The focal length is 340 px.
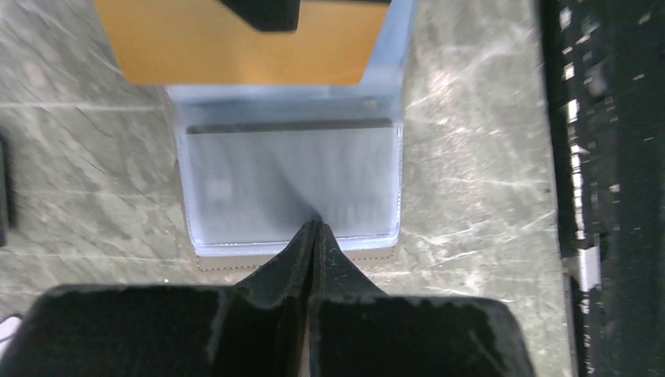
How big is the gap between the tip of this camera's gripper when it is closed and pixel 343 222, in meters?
0.013

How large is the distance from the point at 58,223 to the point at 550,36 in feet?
0.800

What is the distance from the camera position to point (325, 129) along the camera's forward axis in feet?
0.463

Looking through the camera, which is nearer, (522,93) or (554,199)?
(522,93)

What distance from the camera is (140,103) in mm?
146

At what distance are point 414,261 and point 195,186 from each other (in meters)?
0.116

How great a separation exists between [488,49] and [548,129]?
0.162ft

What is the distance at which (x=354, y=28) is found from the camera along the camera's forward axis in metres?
0.112

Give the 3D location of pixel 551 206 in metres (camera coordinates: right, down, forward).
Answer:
(0.114, 0.008, 0.174)

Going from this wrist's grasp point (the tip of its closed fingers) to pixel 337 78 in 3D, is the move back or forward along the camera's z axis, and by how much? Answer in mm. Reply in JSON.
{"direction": "back", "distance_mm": 24}

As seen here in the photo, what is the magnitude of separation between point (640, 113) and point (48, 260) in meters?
0.299

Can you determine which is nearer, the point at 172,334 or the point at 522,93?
the point at 172,334

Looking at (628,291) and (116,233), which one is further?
(628,291)

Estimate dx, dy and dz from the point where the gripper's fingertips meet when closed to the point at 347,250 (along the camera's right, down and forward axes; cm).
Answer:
(1.4, 1.2, 1.6)

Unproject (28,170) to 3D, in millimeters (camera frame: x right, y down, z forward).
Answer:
(-139, -9, 154)

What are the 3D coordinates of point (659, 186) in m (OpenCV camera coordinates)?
(0.168, -0.002, 0.172)

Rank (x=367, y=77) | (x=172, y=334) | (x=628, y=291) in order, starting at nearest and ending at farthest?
(x=172, y=334) < (x=367, y=77) < (x=628, y=291)

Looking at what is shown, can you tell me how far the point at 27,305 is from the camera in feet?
0.589

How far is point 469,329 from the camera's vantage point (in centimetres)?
3.1

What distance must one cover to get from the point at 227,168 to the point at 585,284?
20.6cm

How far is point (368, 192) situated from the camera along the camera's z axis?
0.494 ft

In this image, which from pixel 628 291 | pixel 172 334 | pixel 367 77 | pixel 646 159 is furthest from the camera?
pixel 628 291

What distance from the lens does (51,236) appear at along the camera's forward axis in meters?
0.166

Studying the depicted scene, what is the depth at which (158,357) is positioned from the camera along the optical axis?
0.030m

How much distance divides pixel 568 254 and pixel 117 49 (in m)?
0.228

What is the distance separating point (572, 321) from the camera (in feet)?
0.668

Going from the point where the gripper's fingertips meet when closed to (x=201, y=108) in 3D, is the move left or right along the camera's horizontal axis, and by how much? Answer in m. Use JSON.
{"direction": "left", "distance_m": 0.047}
